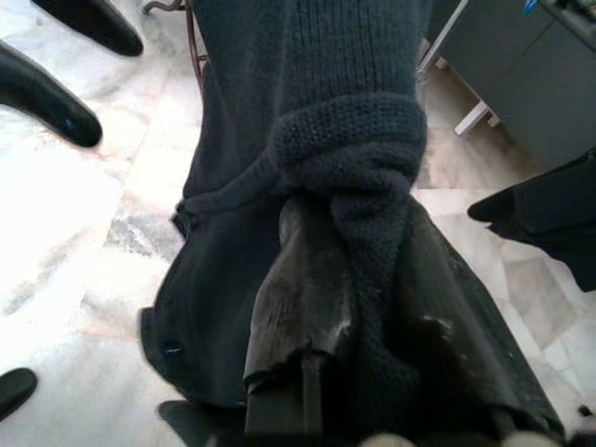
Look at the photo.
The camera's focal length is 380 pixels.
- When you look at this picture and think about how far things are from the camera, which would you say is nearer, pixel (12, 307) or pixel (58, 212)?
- Pixel (12, 307).
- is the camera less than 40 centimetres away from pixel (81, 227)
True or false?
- False.
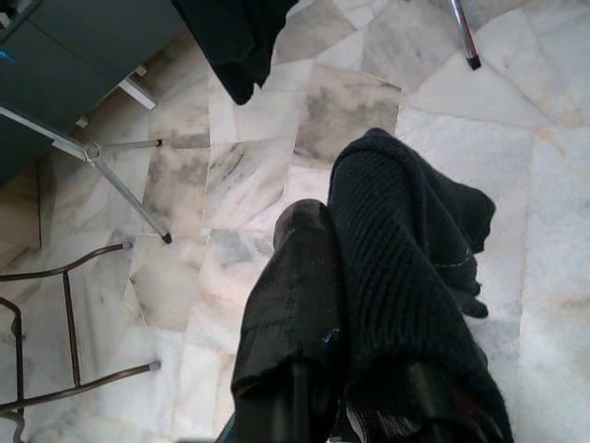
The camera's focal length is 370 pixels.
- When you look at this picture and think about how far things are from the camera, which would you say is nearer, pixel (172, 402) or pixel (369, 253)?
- Pixel (369, 253).
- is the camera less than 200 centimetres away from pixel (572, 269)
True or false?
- True.
